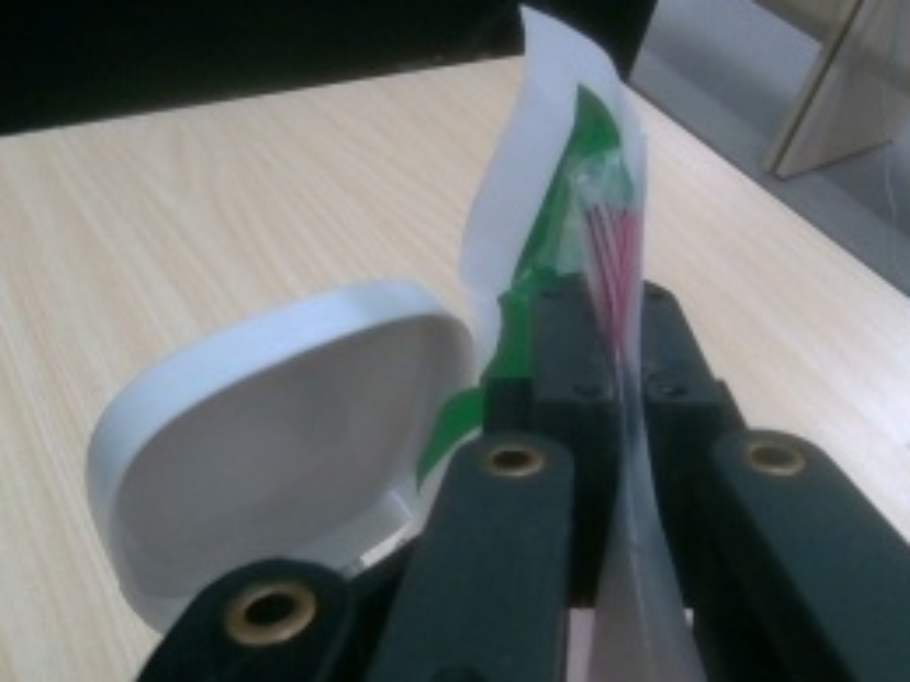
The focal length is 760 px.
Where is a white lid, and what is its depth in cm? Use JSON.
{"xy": [260, 438], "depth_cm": 13.5}
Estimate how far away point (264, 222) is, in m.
0.407
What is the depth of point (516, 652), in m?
0.050
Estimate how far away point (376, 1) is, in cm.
78.8
